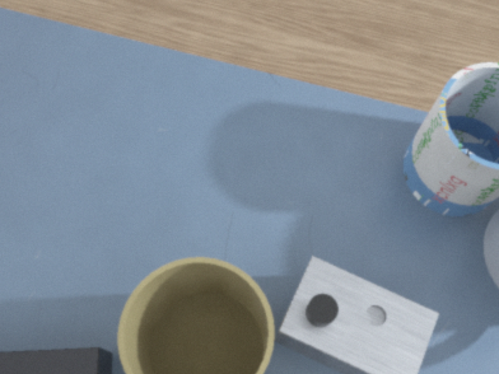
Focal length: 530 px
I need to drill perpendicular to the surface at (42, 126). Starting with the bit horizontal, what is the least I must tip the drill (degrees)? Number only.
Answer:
90
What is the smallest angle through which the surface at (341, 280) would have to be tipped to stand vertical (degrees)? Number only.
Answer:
90
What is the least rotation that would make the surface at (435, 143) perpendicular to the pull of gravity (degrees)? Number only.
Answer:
90
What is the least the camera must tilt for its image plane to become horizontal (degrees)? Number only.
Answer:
23
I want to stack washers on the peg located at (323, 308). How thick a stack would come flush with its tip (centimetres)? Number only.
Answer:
1.3
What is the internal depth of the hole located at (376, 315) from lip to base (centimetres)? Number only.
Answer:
0.5
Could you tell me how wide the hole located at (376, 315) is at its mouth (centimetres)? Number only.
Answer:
1.2
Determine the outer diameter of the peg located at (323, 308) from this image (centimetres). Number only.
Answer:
1.7
